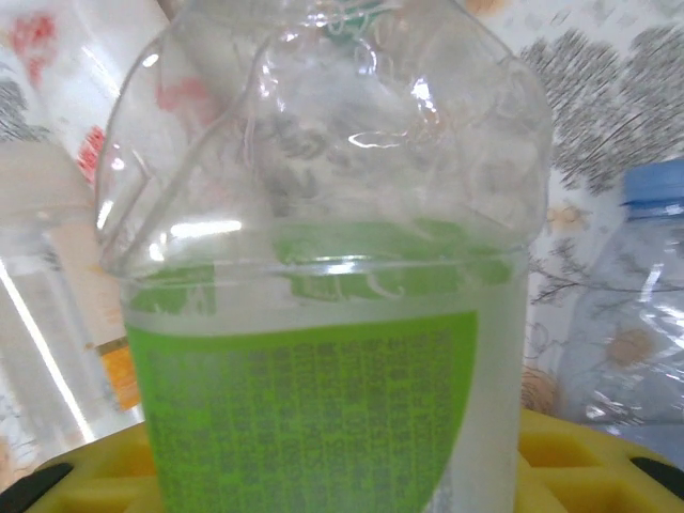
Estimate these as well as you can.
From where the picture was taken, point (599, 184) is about 0.191m away.
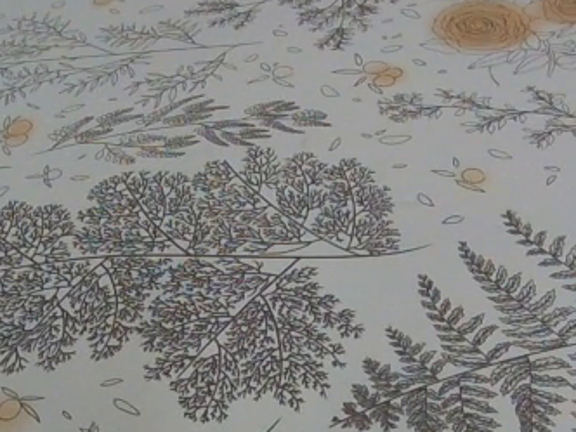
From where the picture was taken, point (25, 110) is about 0.282m away.
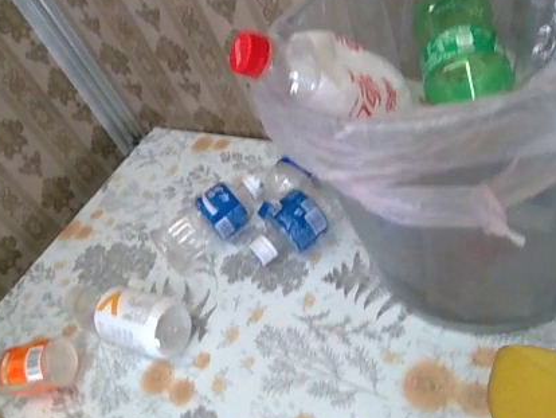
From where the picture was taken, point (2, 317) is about 0.758m away.
